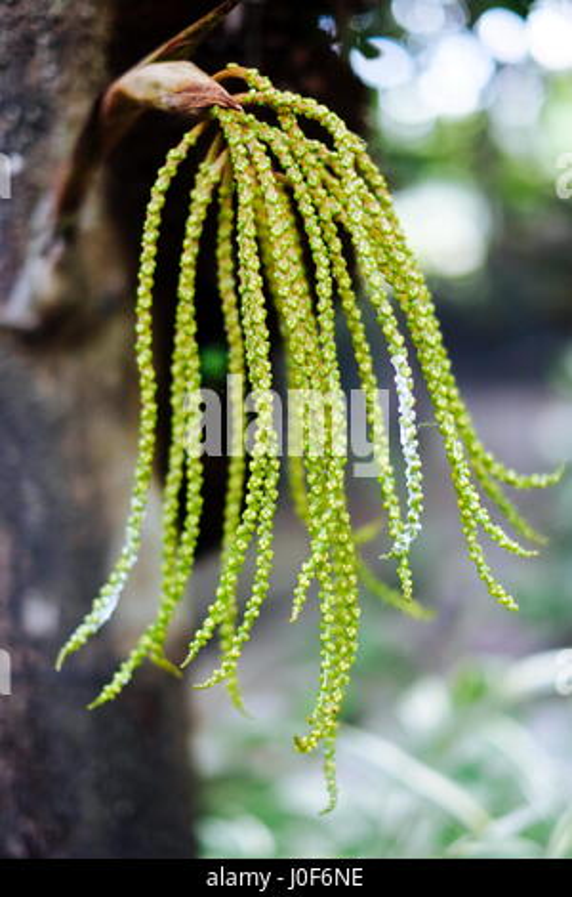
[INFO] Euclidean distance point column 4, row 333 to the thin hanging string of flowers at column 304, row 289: 0.152 m
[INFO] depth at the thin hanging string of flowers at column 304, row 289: 0.381 m
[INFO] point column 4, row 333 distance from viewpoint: 0.487 m
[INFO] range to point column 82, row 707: 0.530 m
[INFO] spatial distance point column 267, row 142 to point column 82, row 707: 0.256 m
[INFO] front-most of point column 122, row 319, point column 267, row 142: point column 267, row 142
